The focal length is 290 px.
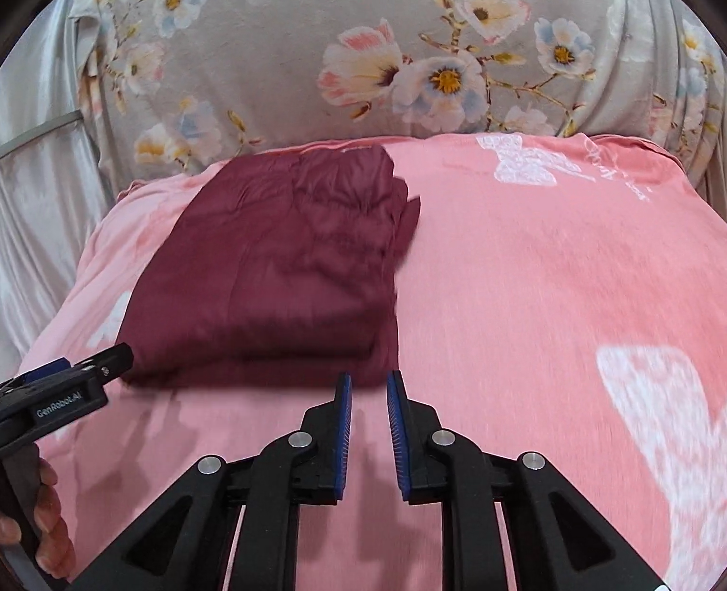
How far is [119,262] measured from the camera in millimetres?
455

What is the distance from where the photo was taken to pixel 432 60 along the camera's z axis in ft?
1.441

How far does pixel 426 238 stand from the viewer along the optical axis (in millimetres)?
298

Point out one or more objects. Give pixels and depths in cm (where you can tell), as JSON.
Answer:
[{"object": "grey floral cushion", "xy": [279, 75], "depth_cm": 46.6}, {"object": "pink printed bedsheet", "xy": [532, 299], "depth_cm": 20.3}, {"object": "folded maroon garment", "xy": [279, 275]}]

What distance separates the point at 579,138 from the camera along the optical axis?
47.2 cm

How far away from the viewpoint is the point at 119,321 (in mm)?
295

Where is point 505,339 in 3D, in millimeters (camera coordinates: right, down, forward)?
(95, 29, 181)

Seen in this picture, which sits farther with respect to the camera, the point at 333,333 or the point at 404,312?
the point at 404,312

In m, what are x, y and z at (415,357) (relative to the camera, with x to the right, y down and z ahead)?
(0.034, 0.040, 0.186)

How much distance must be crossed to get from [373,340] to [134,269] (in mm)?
513

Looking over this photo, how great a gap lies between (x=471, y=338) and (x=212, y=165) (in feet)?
2.442

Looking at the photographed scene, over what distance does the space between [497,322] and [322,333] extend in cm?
12.2

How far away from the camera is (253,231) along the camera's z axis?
218 mm

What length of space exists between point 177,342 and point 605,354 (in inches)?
11.26

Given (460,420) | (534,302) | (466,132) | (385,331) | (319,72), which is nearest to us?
(460,420)

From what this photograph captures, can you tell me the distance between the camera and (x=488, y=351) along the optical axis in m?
0.177

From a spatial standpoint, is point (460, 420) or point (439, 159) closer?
point (460, 420)

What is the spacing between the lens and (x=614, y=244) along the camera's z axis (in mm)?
234
